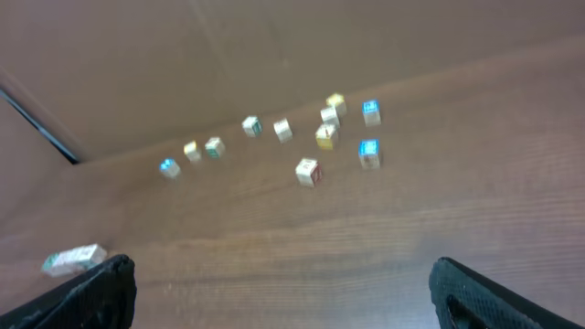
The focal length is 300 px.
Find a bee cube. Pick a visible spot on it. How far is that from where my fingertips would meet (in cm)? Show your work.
Where the fingertips would meet: pixel (289, 272), depth ≈ 9.5 cm
Bee cube: pixel (325, 135), depth ≈ 54.8 cm
Ahead = object depth − fingertip depth = 54.8 − 9.5 = 45.3 cm
Right of the fingertips ≈ 6.6 cm
Down from the fingertips ≈ -8.5 cm
Total distance = √(ahead² + right² + down²) = √(45.3² + 6.6² + (-8.5)²) = 46.6 cm
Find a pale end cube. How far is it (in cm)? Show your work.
Position in the image: (309, 174)
Edges: (308, 158), (308, 185)
Span in pixels = 185 − 158 = 27 px
True span ≈ 4.6 cm
Depth = focal length × true span / span in pixels = 300 × 4.6 / 27 = 51.1 cm
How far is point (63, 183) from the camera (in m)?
0.905
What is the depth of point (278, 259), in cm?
41.7
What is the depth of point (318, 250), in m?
0.404
